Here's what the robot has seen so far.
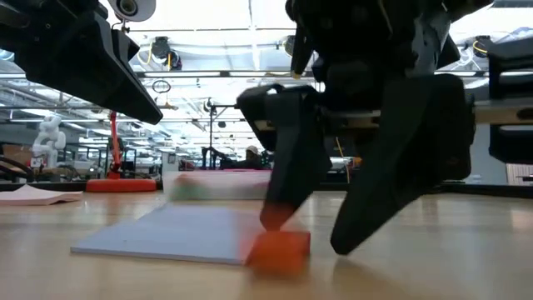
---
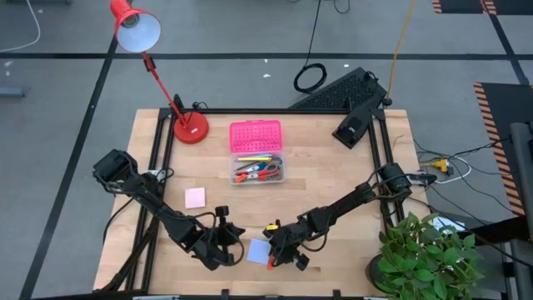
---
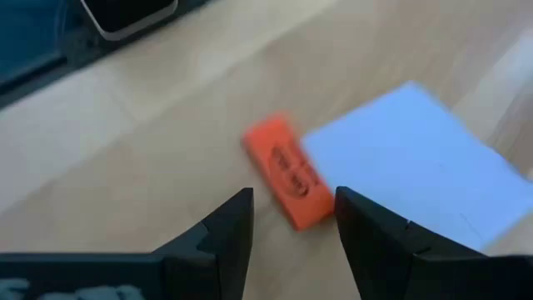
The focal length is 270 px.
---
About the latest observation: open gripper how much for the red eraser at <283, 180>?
It's about 2.1cm across.

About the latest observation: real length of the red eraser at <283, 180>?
Roughly 5.1cm.

